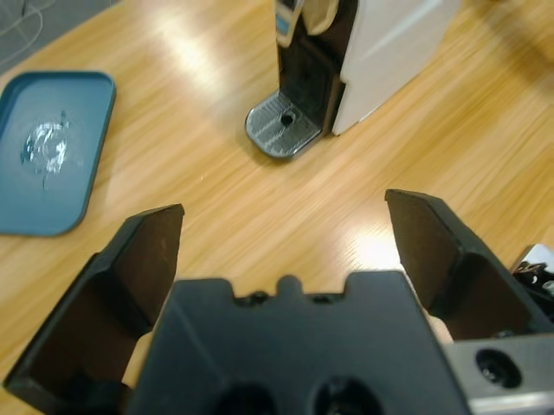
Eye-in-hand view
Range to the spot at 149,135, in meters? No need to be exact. 0.35 meters
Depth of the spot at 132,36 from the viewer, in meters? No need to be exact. 0.39 meters
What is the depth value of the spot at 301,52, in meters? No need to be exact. 0.25 meters
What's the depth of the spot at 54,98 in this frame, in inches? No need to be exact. 14 inches
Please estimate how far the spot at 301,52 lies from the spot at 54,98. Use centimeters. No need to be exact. 36 centimeters
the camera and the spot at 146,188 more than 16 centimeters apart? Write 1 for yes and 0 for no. 1
